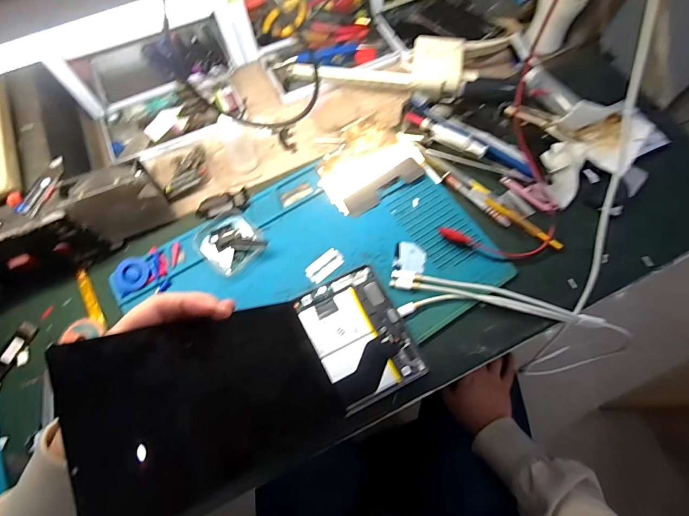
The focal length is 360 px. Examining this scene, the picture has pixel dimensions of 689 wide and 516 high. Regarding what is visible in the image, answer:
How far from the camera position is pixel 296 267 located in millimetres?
405

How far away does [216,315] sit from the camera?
0.951ft

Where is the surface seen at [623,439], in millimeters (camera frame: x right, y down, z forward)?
(774, 504, 1012)

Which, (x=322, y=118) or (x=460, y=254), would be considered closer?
(x=460, y=254)

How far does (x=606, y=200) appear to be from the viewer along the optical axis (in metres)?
0.33

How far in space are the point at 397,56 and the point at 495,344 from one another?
1.342 ft

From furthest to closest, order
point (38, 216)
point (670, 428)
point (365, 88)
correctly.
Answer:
point (670, 428) → point (365, 88) → point (38, 216)

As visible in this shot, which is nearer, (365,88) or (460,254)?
(460,254)

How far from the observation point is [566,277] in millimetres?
392

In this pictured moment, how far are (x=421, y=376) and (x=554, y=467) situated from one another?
250 millimetres

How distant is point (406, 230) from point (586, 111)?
0.816 feet

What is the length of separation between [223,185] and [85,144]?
192mm

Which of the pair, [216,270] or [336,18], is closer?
[216,270]

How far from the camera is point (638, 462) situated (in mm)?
995

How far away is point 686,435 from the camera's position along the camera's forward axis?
2.835 feet

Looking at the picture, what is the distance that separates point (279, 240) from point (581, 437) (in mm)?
1183

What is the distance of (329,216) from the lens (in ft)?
1.40

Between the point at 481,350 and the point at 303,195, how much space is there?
262 millimetres

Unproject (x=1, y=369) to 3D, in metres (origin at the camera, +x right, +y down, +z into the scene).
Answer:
(-0.348, 0.113, 0.370)

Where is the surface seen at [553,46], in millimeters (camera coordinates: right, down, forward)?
(296, -300, 517)

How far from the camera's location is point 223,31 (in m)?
0.47

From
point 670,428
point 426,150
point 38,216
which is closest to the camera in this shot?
point 38,216

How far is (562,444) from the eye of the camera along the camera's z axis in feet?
3.75
